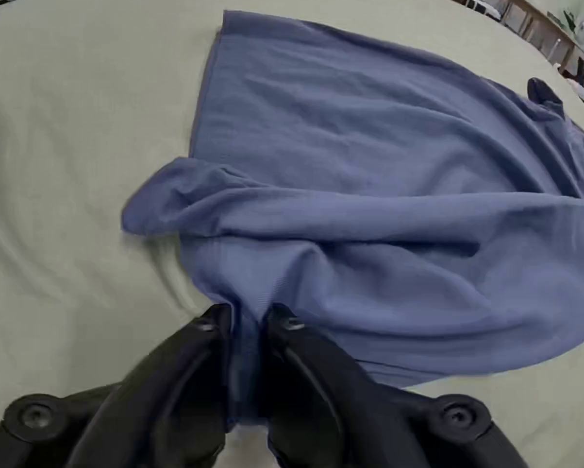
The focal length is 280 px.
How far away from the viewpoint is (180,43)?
0.658ft

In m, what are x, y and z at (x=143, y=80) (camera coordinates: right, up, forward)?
(-0.113, 0.117, 0.169)

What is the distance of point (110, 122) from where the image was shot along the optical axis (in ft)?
0.48

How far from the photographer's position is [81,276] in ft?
0.36

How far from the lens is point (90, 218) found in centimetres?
12.0

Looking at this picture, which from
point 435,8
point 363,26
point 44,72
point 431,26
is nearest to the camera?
point 44,72

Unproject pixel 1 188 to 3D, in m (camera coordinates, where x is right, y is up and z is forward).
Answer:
(-0.183, 0.019, 0.107)

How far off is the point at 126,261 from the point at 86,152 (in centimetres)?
8.0

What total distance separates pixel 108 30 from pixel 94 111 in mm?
160

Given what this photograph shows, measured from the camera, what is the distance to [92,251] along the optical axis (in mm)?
115

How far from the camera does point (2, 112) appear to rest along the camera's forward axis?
12.6cm

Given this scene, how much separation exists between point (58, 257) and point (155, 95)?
130 millimetres

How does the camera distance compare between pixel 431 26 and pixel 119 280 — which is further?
pixel 431 26

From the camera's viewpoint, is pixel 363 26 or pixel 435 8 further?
pixel 435 8

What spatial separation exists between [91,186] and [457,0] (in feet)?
7.88

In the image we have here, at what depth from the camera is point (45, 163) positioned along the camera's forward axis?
12.2cm

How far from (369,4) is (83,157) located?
499 millimetres

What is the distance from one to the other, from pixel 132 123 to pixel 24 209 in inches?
3.58

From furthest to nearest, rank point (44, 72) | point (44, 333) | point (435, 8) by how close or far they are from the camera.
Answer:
point (435, 8) > point (44, 72) > point (44, 333)

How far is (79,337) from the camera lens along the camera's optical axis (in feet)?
0.32

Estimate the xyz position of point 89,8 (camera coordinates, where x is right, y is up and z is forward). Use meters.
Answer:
(-0.281, 0.315, 0.225)

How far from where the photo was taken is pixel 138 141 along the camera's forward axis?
144mm

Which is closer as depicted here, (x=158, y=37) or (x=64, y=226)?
(x=64, y=226)
